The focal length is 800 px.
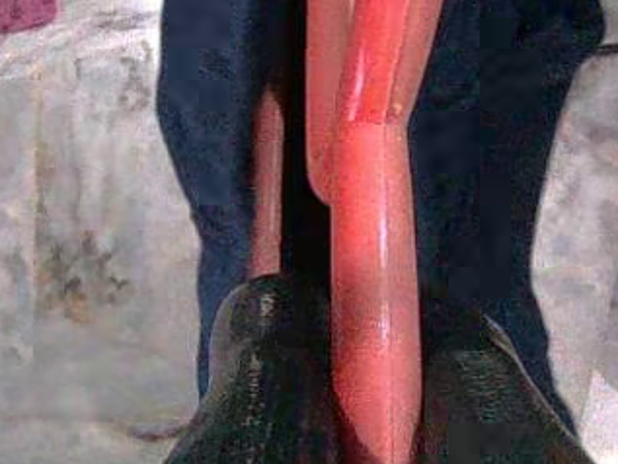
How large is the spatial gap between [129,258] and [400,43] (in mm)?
1114

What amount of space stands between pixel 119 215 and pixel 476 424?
47.34 inches

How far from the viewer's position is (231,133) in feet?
0.40

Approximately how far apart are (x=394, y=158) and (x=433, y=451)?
0.03 meters

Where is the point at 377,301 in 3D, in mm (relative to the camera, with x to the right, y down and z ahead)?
(6, 6, 71)

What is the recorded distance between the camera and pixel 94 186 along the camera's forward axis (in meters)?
1.29

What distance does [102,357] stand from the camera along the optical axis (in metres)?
1.03

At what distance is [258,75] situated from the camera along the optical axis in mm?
117

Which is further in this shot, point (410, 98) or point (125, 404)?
point (125, 404)

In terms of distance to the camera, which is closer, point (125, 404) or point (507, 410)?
point (507, 410)

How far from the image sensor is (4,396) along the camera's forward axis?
3.314 feet

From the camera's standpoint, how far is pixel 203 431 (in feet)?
0.21

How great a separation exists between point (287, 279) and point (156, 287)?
1.05 meters

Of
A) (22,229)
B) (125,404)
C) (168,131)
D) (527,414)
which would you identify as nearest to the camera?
(527,414)

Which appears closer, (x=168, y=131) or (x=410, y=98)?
(x=410, y=98)

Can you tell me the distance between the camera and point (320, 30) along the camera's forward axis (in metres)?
0.10

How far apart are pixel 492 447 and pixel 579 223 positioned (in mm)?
1080

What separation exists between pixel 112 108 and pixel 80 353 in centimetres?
55.1

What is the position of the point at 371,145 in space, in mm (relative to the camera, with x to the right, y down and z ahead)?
(6, -8, 77)

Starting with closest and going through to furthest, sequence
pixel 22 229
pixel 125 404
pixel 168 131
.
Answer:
pixel 168 131 < pixel 125 404 < pixel 22 229

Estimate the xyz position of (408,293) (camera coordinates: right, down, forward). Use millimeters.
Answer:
(9, 6, 73)

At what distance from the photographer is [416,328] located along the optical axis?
0.07 m

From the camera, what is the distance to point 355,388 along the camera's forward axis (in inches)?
2.69
